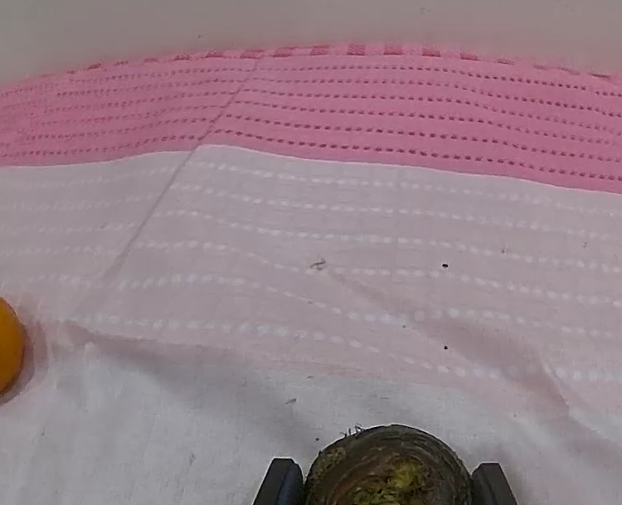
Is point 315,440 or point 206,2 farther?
point 206,2

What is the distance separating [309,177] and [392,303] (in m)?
0.08

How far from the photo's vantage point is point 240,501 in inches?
4.54

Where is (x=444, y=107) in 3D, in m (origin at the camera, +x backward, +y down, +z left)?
(-0.277, -0.084, -0.073)

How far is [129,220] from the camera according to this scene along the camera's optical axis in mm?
207

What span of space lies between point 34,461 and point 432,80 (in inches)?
11.32

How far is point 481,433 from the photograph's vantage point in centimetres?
12.7

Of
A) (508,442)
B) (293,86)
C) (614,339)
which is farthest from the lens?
(293,86)

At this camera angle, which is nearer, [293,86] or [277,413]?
[277,413]

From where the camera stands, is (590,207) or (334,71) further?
(334,71)

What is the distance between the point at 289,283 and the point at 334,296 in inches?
0.65

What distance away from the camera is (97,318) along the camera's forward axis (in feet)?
0.54

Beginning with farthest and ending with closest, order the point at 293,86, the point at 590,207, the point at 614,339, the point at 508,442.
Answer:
the point at 293,86
the point at 590,207
the point at 614,339
the point at 508,442

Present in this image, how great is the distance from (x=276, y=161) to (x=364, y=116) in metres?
0.06

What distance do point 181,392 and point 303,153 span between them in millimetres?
136

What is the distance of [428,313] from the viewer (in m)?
0.16

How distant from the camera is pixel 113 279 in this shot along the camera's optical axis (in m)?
0.18

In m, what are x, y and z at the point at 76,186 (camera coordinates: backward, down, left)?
(-0.236, -0.037, 0.117)

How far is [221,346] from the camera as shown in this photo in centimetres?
15.3

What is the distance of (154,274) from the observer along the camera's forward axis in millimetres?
180

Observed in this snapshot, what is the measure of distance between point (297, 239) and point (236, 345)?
54mm

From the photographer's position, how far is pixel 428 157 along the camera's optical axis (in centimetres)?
23.8

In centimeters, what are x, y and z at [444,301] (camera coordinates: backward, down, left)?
(-16.6, 1.6, -4.4)
